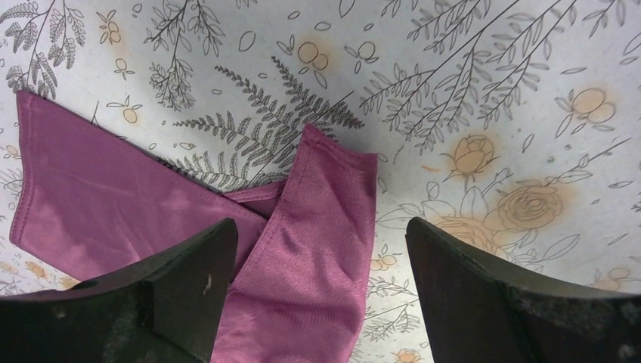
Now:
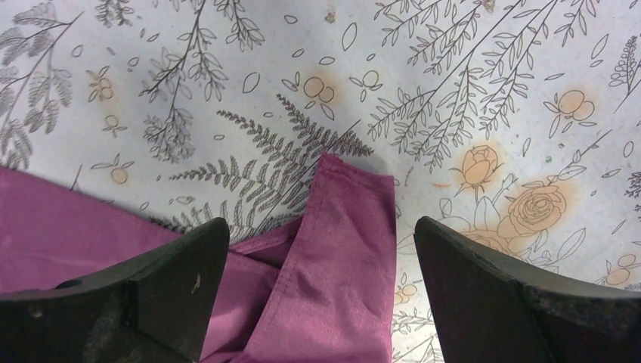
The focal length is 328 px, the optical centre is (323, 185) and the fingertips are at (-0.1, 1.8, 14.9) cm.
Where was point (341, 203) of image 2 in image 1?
[324, 174]
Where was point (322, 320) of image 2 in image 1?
[301, 272]
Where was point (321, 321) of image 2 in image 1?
[300, 273]
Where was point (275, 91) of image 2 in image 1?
[270, 53]
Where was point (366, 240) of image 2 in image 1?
[346, 212]
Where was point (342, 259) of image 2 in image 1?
[323, 224]
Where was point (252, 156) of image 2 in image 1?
[247, 114]
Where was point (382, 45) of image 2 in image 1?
[381, 15]
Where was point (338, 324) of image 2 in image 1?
[315, 279]
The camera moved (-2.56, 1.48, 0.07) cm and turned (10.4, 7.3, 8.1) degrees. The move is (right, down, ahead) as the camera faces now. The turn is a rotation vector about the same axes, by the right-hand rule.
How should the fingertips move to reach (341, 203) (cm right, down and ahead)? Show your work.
In image 1: (324, 174)
Lens distortion: small
Corrected for the turn = (324, 174) rotated by (-10.4, -7.3, -8.1) degrees = (284, 237)
Disparity in x = 284 − 341 = -57 px
Pixels from centre = 284 − 323 = -39 px
Depth = (focal length × move right − pixels from centre × move ahead) / disparity = (328 × (-2.56) − (-39) × 0.07) / (-57) = (-839.68 − (-2.73)) / (-57) = -836.95 / (-57) = 14.7 cm
Right of the camera = (x − centre x) × depth / focal length = (341 − 323) × 14.7 / 328 = 0.8 cm
Down from the camera = (y − centre y) × depth / focal length = (203 − 185) × 14.7 / 328 = 0.8 cm
Offset = (right, down, depth) − fingertips = (0.8, 0.8, 14.7) − (-0.1, 1.8, 14.9) = (0.9, -1.0, -0.2) cm
Between the fingers? maybe
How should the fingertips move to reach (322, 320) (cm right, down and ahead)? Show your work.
In image 1: (301, 272)
Lens distortion: small
Corrected for the turn = (301, 272) rotated by (-10.4, -7.3, -8.1) degrees = (274, 347)
Disparity in x = 274 − 322 = -48 px
Pixels from centre = 274 − 323 = -49 px
Depth = (focal length × move right − pixels from centre × move ahead) / disparity = (328 × (-2.56) − (-49) × 0.07) / (-48) = (-839.68 − (-3.43)) / (-48) = -836.25 / (-48) = 17.4 cm
Right of the camera = (x − centre x) × depth / focal length = (322 − 323) × 17.4 / 328 = -0.1 cm
Down from the camera = (y − centre y) × depth / focal length = (320 − 185) × 17.4 / 328 = 7.2 cm
Offset = (right, down, depth) − fingertips = (-0.1, 7.2, 17.4) − (-0.1, 1.8, 14.9) = (0.0, 5.4, 2.5) cm
Between the fingers? no
